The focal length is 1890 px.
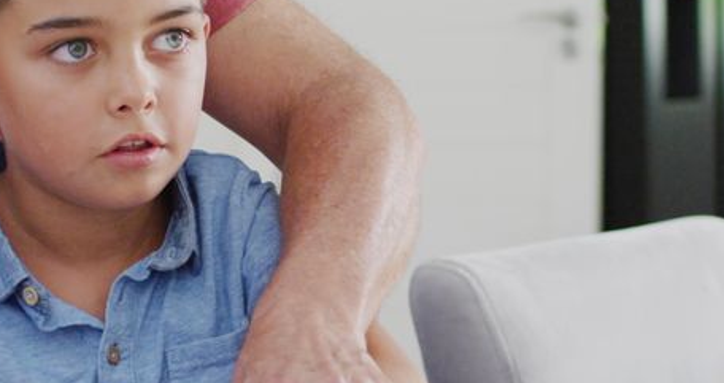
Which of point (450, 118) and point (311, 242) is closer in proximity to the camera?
point (311, 242)

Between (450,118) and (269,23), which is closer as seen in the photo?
(269,23)

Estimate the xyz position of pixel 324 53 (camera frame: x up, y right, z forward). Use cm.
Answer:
(11, -3, 157)

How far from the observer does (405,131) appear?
59.1 inches

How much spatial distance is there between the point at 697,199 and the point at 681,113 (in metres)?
0.25

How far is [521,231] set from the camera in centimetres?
424

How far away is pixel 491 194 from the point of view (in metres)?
4.25

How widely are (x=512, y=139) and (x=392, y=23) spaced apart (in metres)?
0.37

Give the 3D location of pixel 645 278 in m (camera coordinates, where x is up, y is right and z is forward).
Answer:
(-0.08, 0.26, 1.72)

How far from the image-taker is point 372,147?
1.45 m

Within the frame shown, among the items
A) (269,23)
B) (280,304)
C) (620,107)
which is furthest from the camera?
(620,107)

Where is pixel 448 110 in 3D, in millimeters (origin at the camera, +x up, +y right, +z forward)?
(181, 193, 4222)

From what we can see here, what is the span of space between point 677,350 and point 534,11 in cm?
255

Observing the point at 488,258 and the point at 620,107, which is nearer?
the point at 488,258

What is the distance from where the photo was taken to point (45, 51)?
130cm

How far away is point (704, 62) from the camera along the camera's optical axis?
524 centimetres

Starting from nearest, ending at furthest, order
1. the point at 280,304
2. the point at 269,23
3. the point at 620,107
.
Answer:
the point at 280,304, the point at 269,23, the point at 620,107

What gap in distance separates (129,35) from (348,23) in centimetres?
290

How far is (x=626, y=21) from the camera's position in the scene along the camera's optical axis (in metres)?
5.05

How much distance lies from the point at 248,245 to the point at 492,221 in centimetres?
284

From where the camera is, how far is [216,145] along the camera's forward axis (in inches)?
157

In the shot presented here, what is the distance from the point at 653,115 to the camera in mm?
5078

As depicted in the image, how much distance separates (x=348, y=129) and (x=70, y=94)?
26 centimetres
